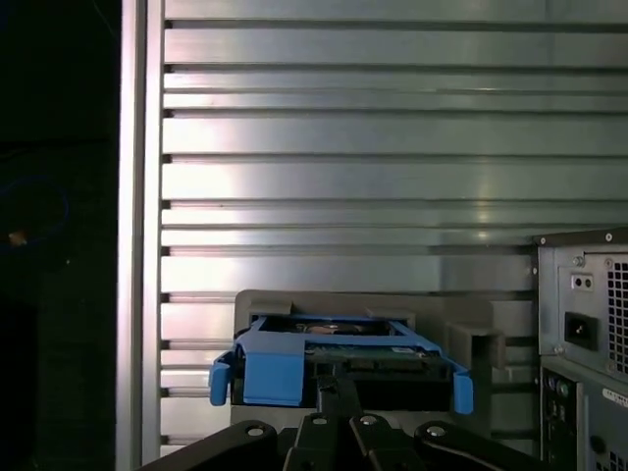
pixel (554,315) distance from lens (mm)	321
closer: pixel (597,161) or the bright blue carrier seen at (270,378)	bright blue carrier seen at (270,378)
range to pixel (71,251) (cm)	112.0
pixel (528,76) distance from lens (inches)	13.5
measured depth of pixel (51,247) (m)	1.122
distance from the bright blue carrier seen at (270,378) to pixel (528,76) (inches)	13.5
